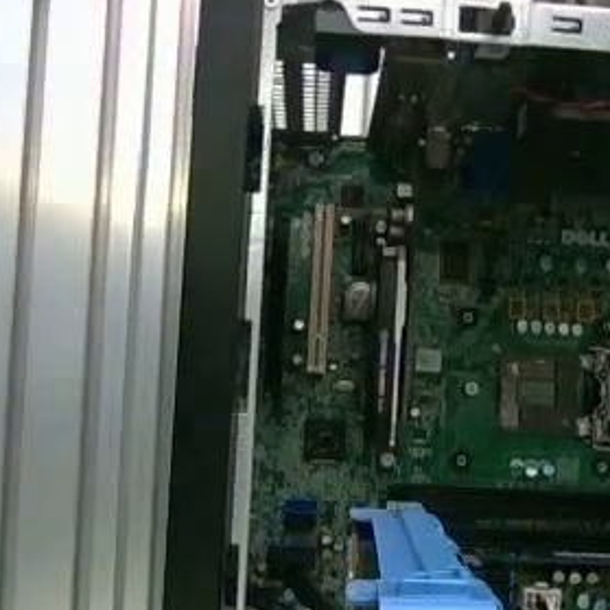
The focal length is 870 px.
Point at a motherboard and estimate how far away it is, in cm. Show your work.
Position in the image: (488, 357)
Opposite edges: (476, 565), (506, 193)
Size in pixels = sqrt((506 - 476)**2 + (565 - 193)**2) = 373 px
Actual size ~ 19.6 cm
Distance = focal length * actual size / size in pixels = 870 * 19.6 / 373 = 45.7 cm
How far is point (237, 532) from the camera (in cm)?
29.3
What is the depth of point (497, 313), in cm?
45.8
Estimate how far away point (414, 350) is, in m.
0.454
